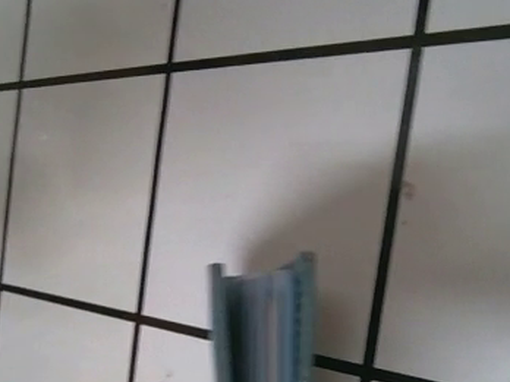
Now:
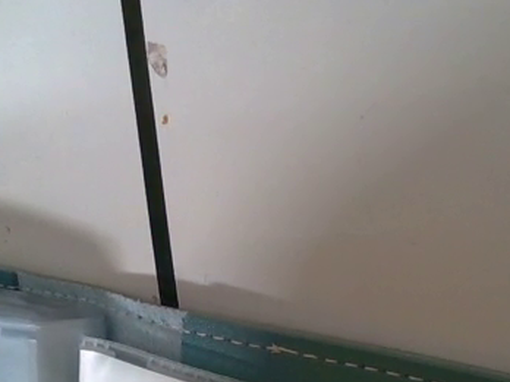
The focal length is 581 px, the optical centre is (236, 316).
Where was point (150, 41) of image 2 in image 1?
[406, 181]
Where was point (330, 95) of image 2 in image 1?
[503, 235]
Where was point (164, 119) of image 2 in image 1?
[403, 222]
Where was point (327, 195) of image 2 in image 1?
[489, 283]
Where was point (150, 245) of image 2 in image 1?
[372, 285]
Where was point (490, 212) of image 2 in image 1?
out of view
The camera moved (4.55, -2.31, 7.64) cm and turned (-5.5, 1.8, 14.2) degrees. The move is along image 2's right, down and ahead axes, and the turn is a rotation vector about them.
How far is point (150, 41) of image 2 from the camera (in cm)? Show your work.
Same point in image 1: (406, 181)
Lens distortion: small
Corrected for the turn = (406, 181) rotated by (5.5, -1.8, -14.2) degrees = (345, 86)
Disparity in x = 345 − 150 = 195 px
Pixels from centre = 345 − 236 = 109 px
Depth = (focal length × move right − pixels from centre × move ahead) ÷ disparity = (581 × 4.55 − 109 × 7.64) ÷ 195 = (2643.55 − 832.76) ÷ 195 = 1810.79 ÷ 195 = 9.3 cm
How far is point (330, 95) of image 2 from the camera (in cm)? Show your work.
Same point in image 1: (503, 235)
Lens distortion: small
Corrected for the turn = (503, 235) rotated by (5.5, -1.8, -14.2) degrees = (452, 117)
Disparity in x = 452 − 330 = 122 px
Pixels from centre = 452 − 236 = 216 px
Depth = (focal length × move right − pixels from centre × move ahead) ÷ disparity = (581 × 4.55 − 216 × 7.64) ÷ 122 = (2643.55 − 1650.24) ÷ 122 = 993.31 ÷ 122 = 8.1 cm
